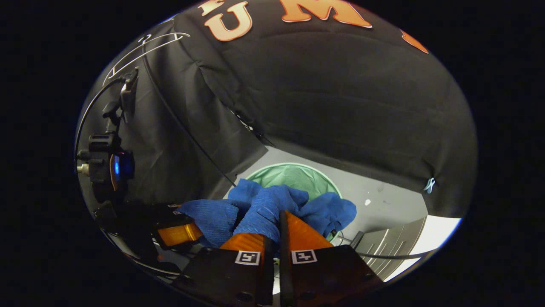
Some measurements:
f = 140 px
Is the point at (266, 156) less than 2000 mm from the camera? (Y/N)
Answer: Y
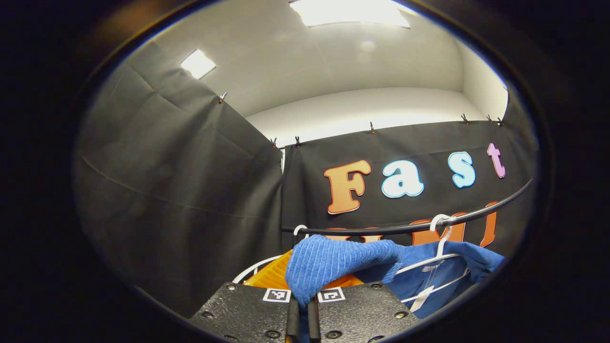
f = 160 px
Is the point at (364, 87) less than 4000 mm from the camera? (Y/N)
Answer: Y
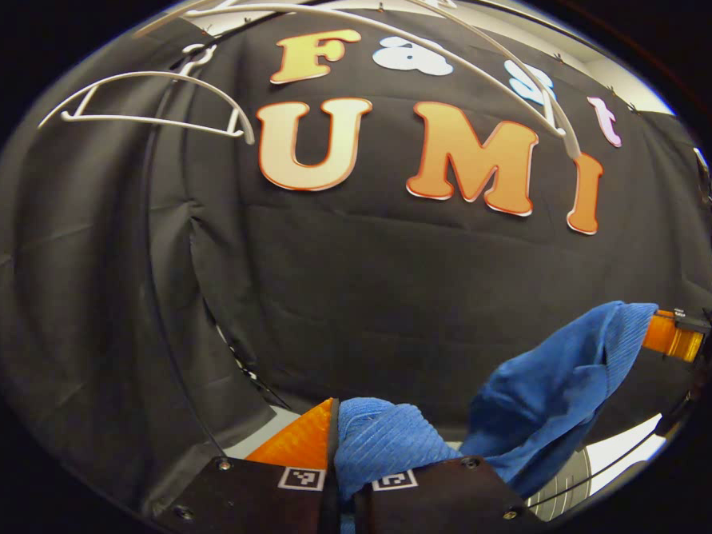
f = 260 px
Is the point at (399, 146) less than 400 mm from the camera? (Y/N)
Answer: N
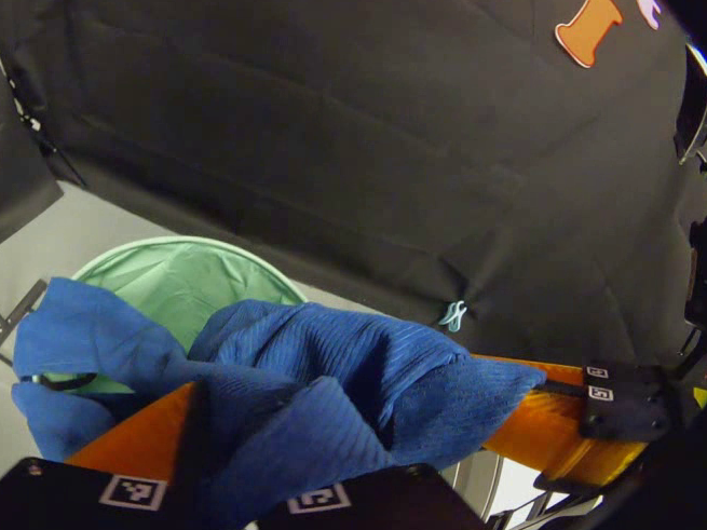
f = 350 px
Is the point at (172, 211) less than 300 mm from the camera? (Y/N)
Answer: N
